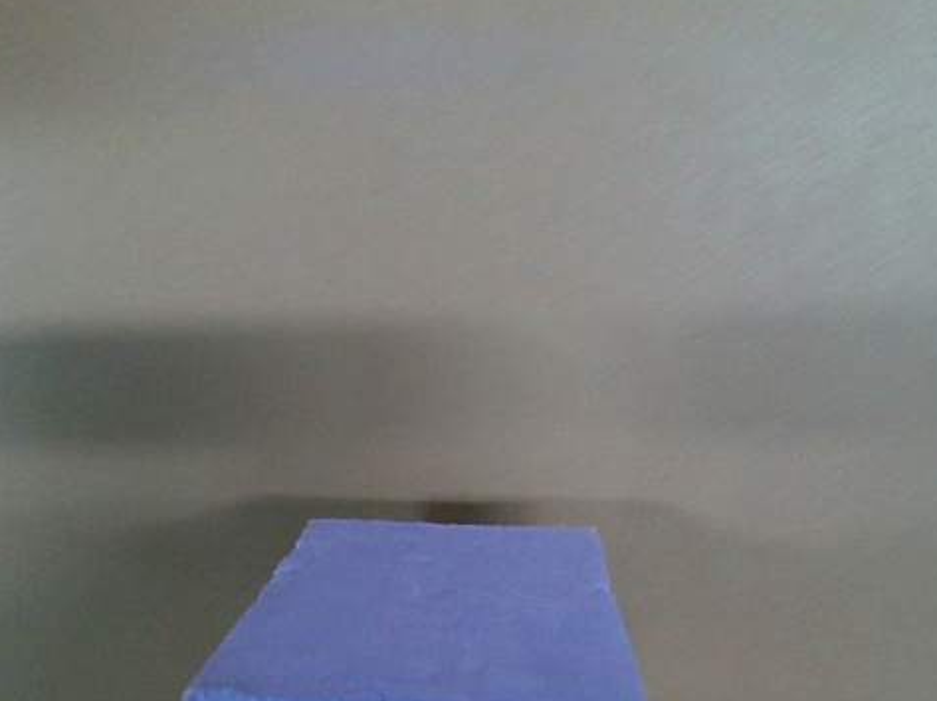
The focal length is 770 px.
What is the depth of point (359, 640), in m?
0.110
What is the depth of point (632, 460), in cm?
19.1
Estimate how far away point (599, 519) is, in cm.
19.6
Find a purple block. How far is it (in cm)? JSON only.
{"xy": [413, 664], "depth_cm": 10.4}
